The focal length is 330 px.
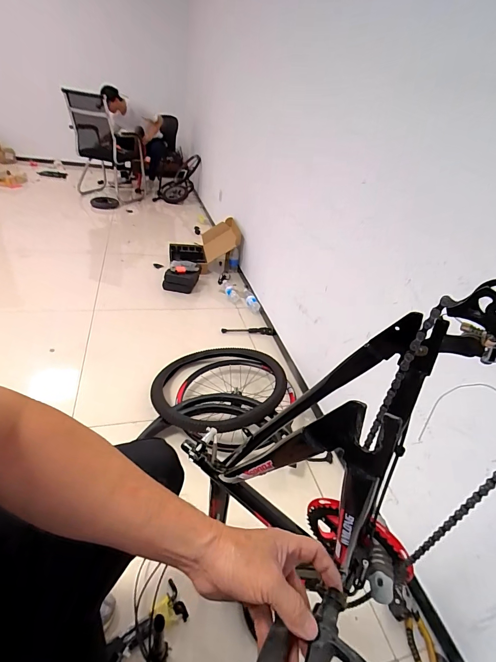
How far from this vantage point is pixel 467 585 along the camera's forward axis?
72.7 cm

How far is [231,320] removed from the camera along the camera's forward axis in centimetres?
188.2

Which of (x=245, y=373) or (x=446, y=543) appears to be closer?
(x=446, y=543)

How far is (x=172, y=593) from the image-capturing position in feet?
2.65

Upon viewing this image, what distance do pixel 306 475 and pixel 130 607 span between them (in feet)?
1.99

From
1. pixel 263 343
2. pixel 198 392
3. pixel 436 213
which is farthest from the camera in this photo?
pixel 263 343

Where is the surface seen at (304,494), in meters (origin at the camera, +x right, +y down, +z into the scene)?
(0.187, 0.543, 1.107)

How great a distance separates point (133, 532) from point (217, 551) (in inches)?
3.24

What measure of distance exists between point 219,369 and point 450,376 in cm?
93.7

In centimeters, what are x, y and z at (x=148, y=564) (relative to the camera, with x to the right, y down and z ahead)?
(-25.1, 58.9, 84.3)

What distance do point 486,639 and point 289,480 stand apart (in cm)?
57.9

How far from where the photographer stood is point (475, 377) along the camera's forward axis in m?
0.67

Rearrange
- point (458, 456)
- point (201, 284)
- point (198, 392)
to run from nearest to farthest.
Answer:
point (458, 456), point (198, 392), point (201, 284)

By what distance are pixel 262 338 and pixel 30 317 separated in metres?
1.09

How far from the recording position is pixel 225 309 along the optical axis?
197.9cm

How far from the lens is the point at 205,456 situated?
1.948 feet

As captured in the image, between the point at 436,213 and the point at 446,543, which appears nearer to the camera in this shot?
the point at 446,543

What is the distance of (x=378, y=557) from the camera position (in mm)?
461

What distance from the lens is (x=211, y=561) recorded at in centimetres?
32.0

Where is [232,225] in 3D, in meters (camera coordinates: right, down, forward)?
(-0.106, -0.745, 2.356)

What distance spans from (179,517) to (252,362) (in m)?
1.11

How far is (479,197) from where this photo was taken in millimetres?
764

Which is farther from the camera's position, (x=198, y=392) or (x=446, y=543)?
(x=198, y=392)
